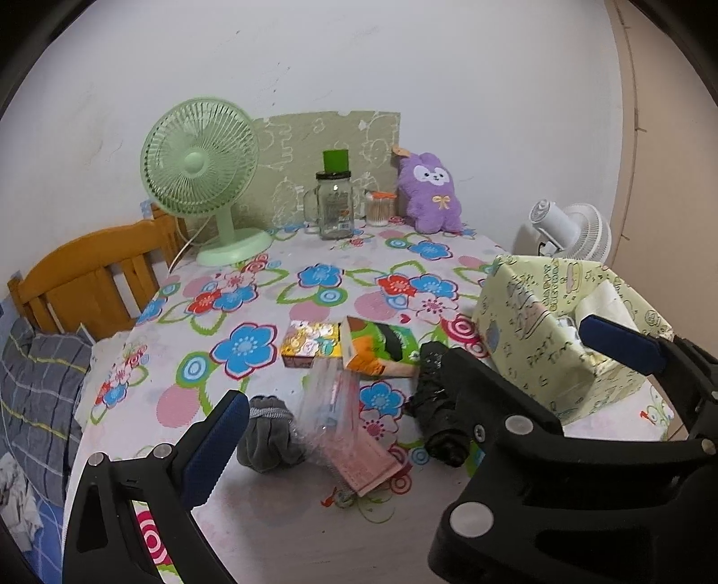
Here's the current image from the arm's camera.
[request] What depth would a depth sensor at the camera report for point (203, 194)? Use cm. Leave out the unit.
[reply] 36.8
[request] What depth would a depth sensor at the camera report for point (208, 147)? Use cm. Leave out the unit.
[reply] 32.1
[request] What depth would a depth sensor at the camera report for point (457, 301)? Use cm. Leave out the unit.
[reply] 36.3
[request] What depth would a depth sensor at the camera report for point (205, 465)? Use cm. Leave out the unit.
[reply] 7.0
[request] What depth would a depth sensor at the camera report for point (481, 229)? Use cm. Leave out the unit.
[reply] 77.4
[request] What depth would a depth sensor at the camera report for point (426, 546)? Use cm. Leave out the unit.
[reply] 13.2
